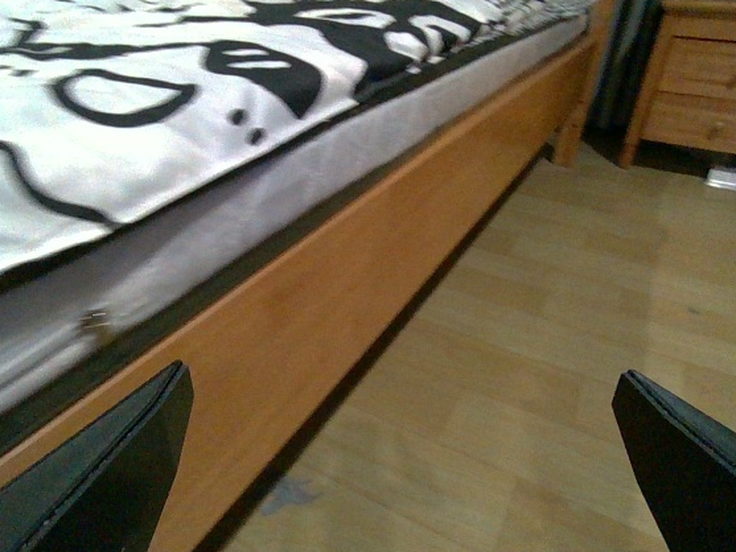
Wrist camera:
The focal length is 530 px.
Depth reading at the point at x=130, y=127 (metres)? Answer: 0.243 m
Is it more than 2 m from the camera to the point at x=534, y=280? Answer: no
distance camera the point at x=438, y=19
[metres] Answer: 0.577 m
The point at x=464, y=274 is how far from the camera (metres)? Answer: 1.028 m
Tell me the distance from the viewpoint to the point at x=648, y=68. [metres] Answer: 1.448 m
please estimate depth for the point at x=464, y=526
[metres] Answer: 0.616 m
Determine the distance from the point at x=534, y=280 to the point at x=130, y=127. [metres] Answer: 0.893 m
